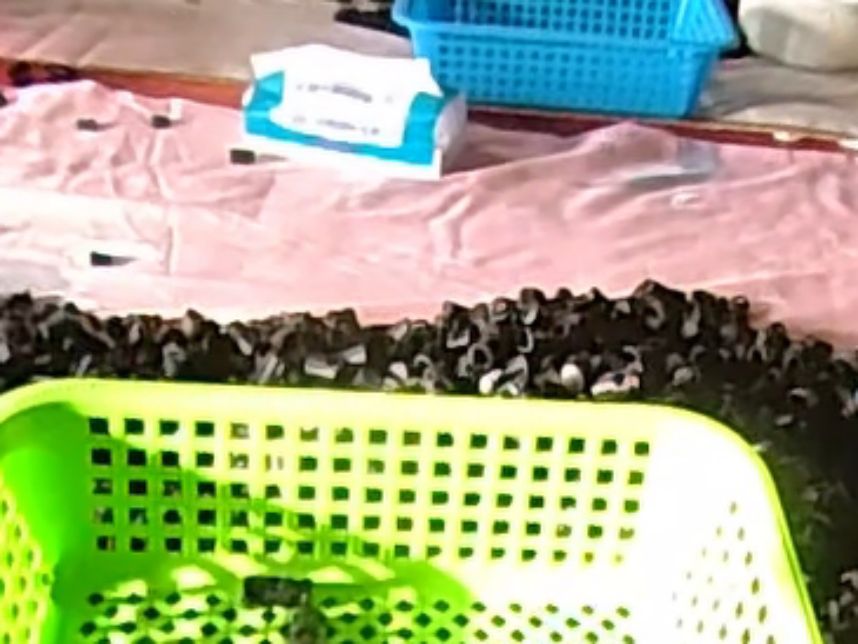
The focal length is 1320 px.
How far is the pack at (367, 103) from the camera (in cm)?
102.7
